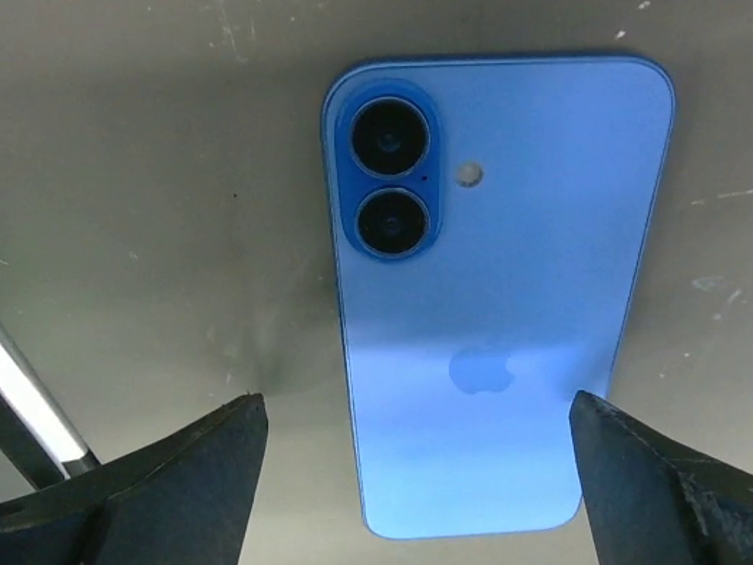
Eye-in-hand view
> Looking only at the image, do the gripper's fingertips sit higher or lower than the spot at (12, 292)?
The gripper's fingertips are lower in the image.
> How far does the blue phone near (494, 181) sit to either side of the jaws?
Roughly 0.7 inches to the right for the blue phone near (494, 181).
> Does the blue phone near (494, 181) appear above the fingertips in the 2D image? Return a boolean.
True.
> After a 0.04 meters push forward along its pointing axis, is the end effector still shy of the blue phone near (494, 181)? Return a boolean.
False
